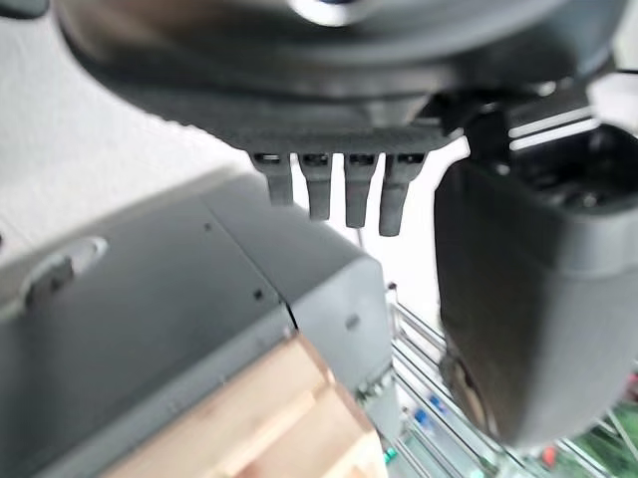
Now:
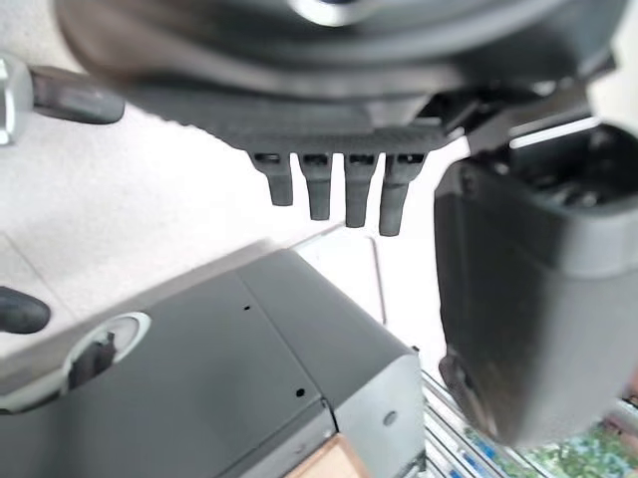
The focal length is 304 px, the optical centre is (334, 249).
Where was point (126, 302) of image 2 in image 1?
[81, 227]
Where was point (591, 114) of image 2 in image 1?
on the gripper
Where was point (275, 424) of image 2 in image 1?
[234, 323]
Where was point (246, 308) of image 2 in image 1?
[206, 226]
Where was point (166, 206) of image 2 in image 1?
[112, 120]
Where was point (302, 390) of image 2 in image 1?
[259, 292]
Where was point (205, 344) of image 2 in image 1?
[166, 261]
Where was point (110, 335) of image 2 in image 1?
[68, 259]
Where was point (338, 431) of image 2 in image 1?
[297, 329]
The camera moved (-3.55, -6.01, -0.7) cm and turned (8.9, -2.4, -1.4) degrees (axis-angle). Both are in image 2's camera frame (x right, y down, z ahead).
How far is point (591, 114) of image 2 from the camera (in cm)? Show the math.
Match in image 1: it moves with the camera, so can't triangulate
Estimated depth ≈ 5.5 cm
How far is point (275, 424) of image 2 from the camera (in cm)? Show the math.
Match in image 1: (234, 323)
Lens distortion: small
With the camera's turn undone = (234, 323) rotated by (-8.9, 2.4, 1.4) degrees = (241, 372)
Disparity in y = 372 − 424 = -52 px
Pixels from centre = 372 − 249 = 123 px
Depth = (focal length × move down − pixels from centre × move ahead) ÷ disparity = (304 × (-6.01) − 123 × (-0.7)) ÷ (-52) = (-1827.04 − (-86.1)) ÷ (-52) = -1740.94 ÷ (-52) = 33.5 cm
